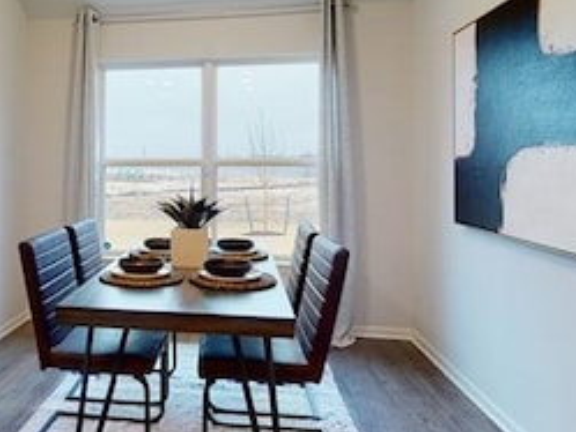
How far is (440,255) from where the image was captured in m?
4.10

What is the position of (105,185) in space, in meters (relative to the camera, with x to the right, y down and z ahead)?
(-1.47, -0.24, 4.64)

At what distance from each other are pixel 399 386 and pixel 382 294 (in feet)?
3.70

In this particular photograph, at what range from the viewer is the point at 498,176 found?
3.05m

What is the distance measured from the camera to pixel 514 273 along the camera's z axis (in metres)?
3.02

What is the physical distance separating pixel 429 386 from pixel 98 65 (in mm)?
3116

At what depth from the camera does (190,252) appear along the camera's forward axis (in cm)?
286

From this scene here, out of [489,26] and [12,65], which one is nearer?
[489,26]

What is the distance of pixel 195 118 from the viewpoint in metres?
4.67

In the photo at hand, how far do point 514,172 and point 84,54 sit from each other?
302 centimetres

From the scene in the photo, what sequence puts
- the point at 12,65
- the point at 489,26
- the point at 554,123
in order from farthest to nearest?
1. the point at 12,65
2. the point at 489,26
3. the point at 554,123

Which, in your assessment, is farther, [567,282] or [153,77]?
[153,77]

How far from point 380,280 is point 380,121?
1140mm

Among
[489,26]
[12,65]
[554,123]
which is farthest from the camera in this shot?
[12,65]

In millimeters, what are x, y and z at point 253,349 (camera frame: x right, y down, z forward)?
(-158, 536, 2444)

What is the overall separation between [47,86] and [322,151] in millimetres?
2152

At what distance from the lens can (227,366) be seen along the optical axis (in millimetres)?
2302

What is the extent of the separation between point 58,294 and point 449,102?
8.22ft

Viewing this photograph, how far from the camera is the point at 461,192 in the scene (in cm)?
354

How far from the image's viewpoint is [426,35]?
430 cm

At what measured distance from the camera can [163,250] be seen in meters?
3.19

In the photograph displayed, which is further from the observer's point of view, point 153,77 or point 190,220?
point 153,77

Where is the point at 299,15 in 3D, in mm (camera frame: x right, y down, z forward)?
(34, -1450, 4544)
